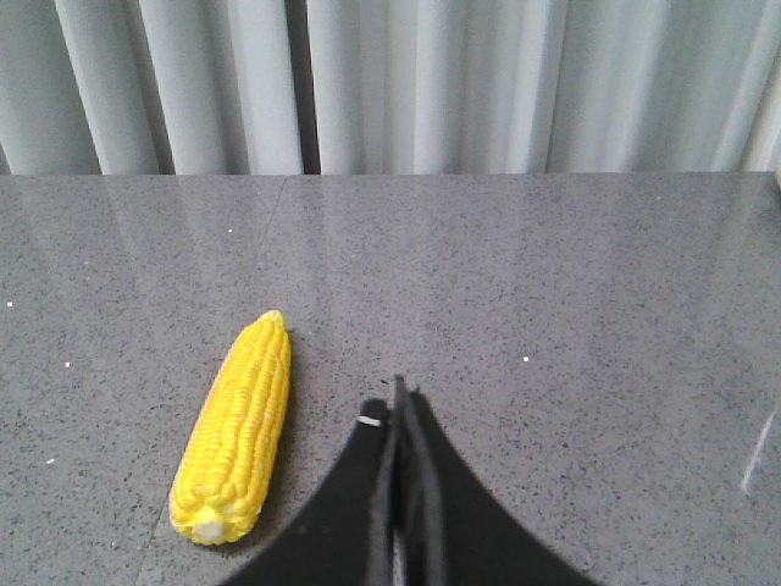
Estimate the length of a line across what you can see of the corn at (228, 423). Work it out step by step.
True span ~ 4.6 cm
Edges: (200, 414), (277, 440)
Span in the image = sqrt((277 - 200)**2 + (440 - 414)**2) = 81 px
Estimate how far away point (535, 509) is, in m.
0.339
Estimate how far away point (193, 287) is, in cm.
52.6
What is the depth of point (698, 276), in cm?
53.3
